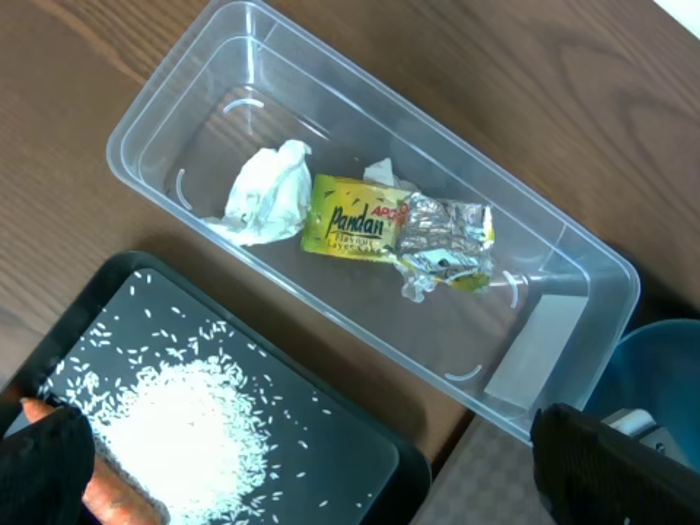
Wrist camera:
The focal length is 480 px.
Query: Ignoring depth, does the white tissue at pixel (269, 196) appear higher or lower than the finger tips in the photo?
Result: The white tissue at pixel (269, 196) is higher in the photo.
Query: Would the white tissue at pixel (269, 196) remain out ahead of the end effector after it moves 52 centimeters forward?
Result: No.
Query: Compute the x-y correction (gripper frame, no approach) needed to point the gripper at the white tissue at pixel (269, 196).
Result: Aligning the claw with the white tissue at pixel (269, 196) in the gripper's own frame takes 2.8 centimeters to the left and 3.0 centimeters down.
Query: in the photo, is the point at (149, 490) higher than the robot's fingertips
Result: No.
